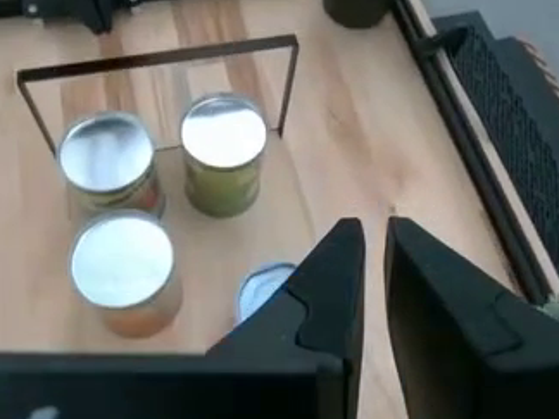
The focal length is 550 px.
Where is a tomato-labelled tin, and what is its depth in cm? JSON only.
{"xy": [106, 147], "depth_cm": 40.6}
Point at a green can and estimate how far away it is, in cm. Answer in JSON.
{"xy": [221, 125], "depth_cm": 43.1}
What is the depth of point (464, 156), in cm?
61.7
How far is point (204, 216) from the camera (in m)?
0.49
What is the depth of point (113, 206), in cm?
40.8
